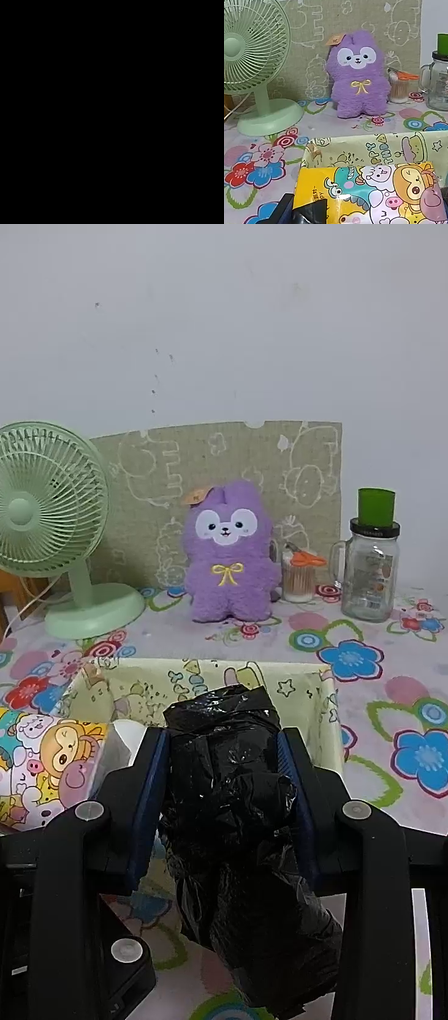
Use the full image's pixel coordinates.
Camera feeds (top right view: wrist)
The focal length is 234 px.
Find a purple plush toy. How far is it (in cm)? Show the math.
Pixel: (359, 75)
Endpoints: (330, 80), (387, 69)
Size in the image = √((387 - 330)² + (80 - 69)²) = 58 px
Actual size ≈ 13.6 cm
Distance = focal length × actual size / size in the image = 234 × 13.6 / 58 = 54.9 cm
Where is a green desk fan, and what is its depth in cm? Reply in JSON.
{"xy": [237, 54], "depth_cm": 34.2}
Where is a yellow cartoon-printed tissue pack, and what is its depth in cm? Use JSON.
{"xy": [376, 205], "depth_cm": 10.3}
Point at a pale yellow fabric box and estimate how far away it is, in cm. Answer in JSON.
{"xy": [383, 145], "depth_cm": 28.0}
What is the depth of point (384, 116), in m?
0.53
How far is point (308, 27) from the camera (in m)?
0.54
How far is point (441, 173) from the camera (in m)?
0.30
